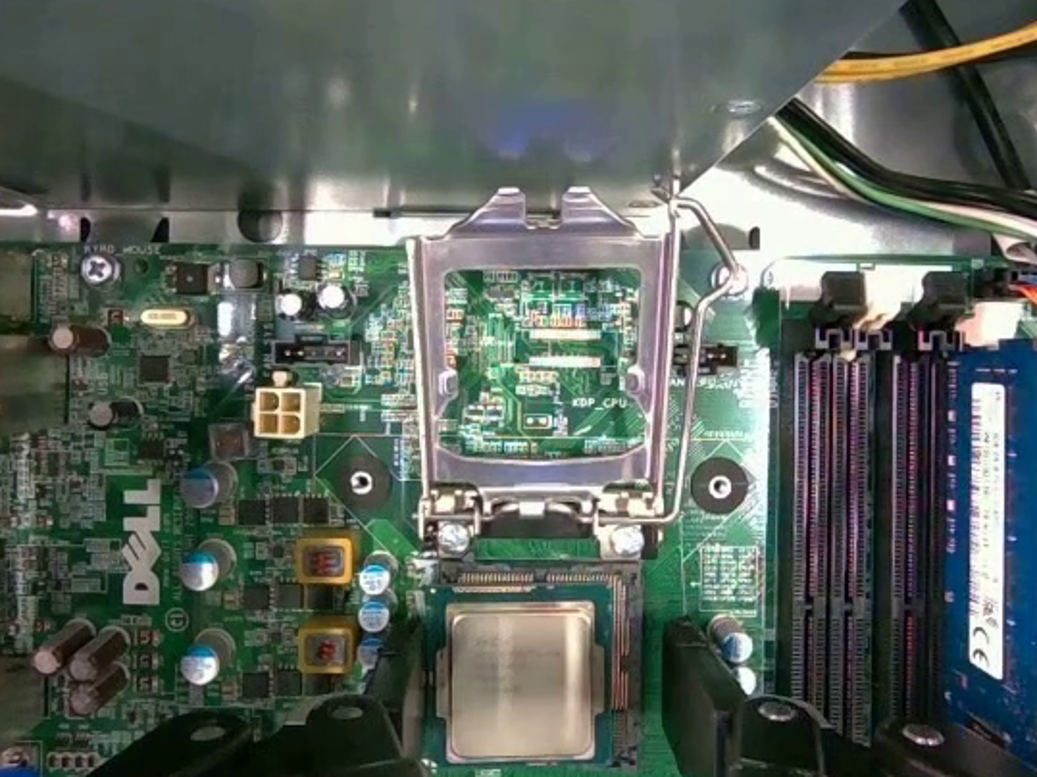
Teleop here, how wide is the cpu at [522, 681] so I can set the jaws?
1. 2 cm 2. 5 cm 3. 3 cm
3. 3 cm
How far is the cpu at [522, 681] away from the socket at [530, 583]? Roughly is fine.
2 cm
